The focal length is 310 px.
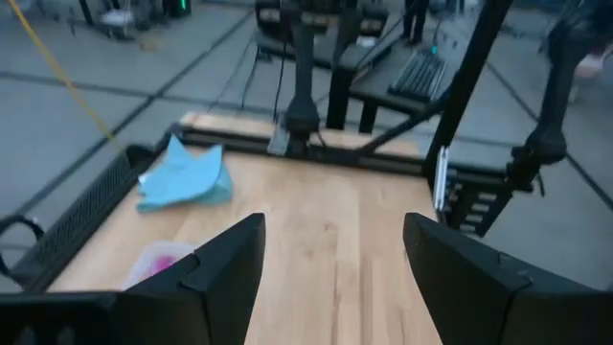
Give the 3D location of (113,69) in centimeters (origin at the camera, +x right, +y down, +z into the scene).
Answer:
(-198.1, -107.1, 311.0)

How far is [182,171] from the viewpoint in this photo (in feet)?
2.522

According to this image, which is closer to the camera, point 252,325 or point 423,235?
point 423,235

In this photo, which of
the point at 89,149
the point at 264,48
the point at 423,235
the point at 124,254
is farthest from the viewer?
the point at 89,149

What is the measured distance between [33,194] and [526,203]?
3.239 m

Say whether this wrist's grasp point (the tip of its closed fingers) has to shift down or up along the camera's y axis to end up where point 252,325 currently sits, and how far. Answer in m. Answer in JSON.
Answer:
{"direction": "down", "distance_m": 0.229}

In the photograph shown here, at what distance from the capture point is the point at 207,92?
2923mm

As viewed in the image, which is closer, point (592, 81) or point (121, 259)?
point (121, 259)

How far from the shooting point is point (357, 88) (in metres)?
1.105

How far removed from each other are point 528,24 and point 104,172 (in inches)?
225.18

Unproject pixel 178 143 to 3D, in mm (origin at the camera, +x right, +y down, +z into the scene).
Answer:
(-351, -86, 833)

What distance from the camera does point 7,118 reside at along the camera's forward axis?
7.741ft

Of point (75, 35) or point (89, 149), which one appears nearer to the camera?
point (89, 149)

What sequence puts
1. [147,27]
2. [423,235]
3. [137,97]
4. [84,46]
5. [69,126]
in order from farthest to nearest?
1. [147,27]
2. [84,46]
3. [137,97]
4. [69,126]
5. [423,235]

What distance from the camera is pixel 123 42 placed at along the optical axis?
3683 millimetres

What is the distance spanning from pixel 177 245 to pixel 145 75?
310.2cm

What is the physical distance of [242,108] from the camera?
108.64 inches

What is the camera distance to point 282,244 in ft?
2.100

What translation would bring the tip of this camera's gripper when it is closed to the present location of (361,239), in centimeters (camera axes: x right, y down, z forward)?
(10.3, 11.9, 55.9)

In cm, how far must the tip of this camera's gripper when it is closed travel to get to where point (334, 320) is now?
47.6

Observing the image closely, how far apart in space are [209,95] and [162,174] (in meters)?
2.322

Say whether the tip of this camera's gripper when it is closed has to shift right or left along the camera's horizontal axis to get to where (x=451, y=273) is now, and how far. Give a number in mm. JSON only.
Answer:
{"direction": "right", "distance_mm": 26}

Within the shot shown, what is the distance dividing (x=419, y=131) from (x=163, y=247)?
84.1 cm

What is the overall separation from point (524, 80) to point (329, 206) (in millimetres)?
4085

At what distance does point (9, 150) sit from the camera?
2087 millimetres

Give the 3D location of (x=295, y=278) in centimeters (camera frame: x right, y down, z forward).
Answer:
(-2.5, 19.4, 58.3)

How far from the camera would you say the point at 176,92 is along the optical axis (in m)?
2.869
